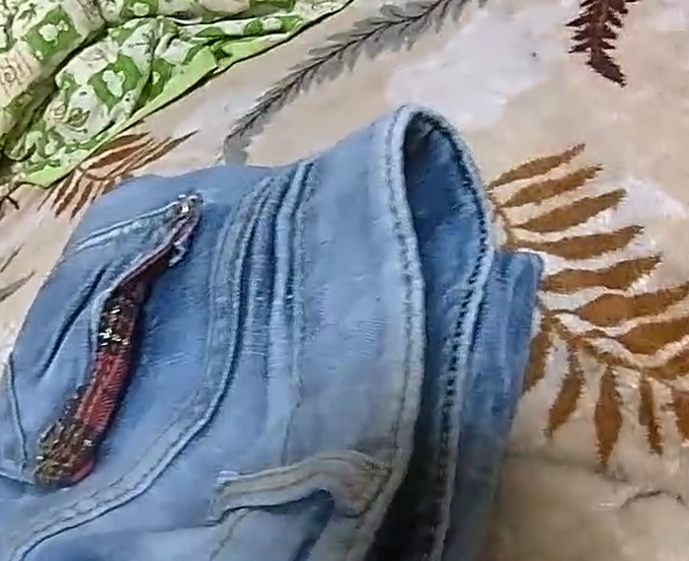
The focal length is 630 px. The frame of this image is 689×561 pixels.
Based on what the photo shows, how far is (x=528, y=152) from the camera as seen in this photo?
27.4cm

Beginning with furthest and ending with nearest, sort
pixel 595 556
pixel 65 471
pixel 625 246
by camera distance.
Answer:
pixel 625 246 > pixel 65 471 > pixel 595 556

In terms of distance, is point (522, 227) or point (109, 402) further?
point (522, 227)

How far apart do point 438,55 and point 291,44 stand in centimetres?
14.0

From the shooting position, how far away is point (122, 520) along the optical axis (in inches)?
6.06

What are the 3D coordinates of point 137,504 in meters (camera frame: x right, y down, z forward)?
(-0.057, 0.062, 0.159)

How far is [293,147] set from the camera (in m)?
0.35

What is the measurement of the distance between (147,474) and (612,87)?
26.5 centimetres

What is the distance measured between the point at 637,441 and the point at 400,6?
0.33 m

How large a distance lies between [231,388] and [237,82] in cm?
32.4

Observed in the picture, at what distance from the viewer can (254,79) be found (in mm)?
434

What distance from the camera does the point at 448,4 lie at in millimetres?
372

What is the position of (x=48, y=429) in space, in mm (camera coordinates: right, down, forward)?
(-105, 52, 200)

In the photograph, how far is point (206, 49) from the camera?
472 mm

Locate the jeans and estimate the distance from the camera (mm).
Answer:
(234,432), 165 mm

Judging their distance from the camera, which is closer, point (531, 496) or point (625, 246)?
point (531, 496)

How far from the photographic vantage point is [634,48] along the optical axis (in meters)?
0.28

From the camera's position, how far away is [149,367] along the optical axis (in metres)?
0.20
